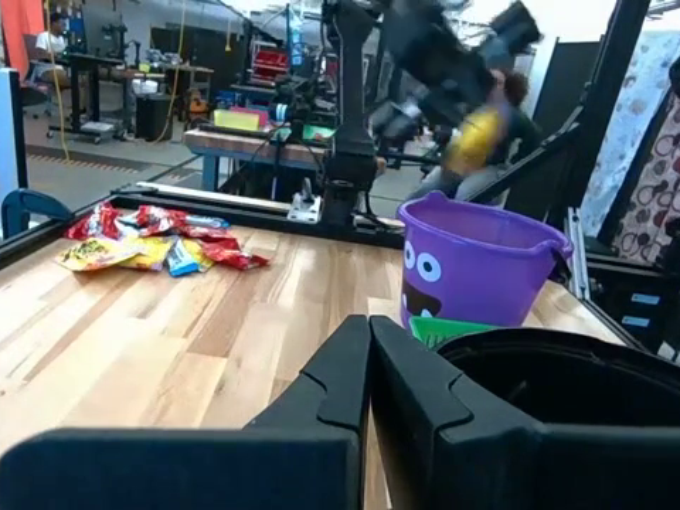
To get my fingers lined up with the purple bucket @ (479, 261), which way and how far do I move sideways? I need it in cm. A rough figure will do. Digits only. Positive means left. -11
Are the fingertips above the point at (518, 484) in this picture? yes
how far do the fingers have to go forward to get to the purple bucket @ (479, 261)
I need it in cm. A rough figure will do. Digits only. 27
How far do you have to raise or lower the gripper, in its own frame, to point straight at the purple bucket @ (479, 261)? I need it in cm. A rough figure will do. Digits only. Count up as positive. -8
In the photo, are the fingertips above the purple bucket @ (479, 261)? no
